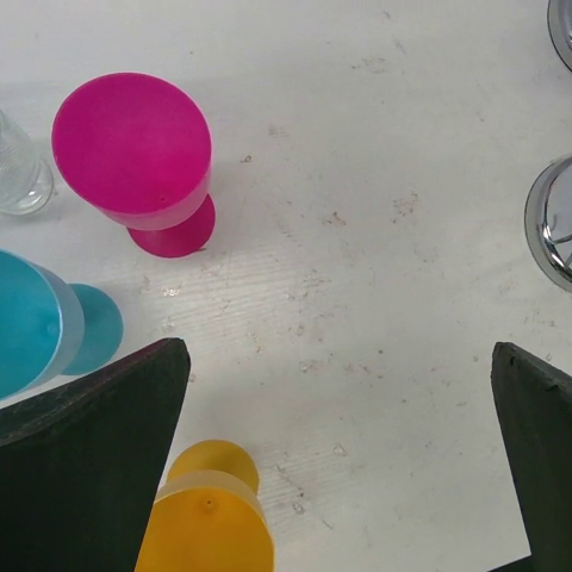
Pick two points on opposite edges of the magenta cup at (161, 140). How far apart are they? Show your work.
Physical span ≈ 8.1 cm
Opposite edges: (102, 211), (194, 102)
Apparent span = sqrt((194 - 102)^2 + (211 - 102)^2) = 143 px
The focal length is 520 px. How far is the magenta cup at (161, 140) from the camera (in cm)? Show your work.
Depth = focal length * physical span / apparent span = 520 * 8.1 / 143 = 29.5 cm
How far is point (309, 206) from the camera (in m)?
0.472
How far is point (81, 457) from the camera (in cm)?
9.3
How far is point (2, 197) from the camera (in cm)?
35.8
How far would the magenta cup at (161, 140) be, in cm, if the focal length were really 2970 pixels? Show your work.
Depth = focal length * physical span / apparent span = 2970 * 8.1 / 143 = 168.2 cm
